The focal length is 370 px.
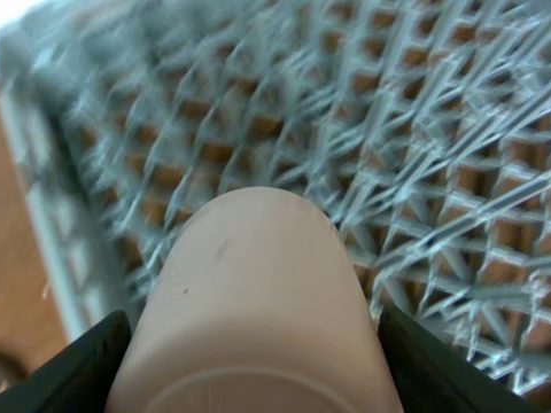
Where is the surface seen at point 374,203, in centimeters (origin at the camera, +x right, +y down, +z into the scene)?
(8.5, -0.3, 33.0)

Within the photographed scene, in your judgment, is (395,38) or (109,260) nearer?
(109,260)

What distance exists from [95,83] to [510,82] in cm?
40.3

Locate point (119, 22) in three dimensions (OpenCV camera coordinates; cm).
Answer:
(-15.3, -18.1, 35.0)

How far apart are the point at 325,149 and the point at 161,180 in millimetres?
157

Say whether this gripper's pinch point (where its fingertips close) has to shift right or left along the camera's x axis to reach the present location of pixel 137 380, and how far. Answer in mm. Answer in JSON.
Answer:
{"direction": "left", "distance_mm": 17}

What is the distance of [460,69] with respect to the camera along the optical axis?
36.1 centimetres

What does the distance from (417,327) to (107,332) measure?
6.7 centimetres

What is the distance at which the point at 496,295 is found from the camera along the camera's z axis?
310mm

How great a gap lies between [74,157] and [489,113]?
38.9cm

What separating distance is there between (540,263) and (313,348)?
322 mm

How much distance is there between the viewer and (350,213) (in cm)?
32.8

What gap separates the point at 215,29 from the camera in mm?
378

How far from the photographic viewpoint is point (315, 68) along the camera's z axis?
0.367m

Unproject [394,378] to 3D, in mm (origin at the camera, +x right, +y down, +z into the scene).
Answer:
(26, 38, 85)

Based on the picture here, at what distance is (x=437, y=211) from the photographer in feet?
1.079

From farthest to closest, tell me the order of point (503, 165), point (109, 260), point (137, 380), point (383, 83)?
point (383, 83), point (503, 165), point (109, 260), point (137, 380)

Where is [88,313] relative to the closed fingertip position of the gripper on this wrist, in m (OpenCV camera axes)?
(-0.120, 0.040, 0.151)

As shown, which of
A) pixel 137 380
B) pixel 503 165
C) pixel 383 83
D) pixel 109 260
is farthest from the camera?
pixel 383 83

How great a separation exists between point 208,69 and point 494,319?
1.105 ft

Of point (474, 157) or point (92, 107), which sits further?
point (92, 107)

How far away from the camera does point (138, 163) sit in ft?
1.162

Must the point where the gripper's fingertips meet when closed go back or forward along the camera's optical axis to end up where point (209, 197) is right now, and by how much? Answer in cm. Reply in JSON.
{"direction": "forward", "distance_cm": 24.8}

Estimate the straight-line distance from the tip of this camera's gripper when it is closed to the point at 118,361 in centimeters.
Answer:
3.0

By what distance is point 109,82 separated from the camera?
1.234ft

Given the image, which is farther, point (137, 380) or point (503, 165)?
point (503, 165)

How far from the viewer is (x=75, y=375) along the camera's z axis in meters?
0.063
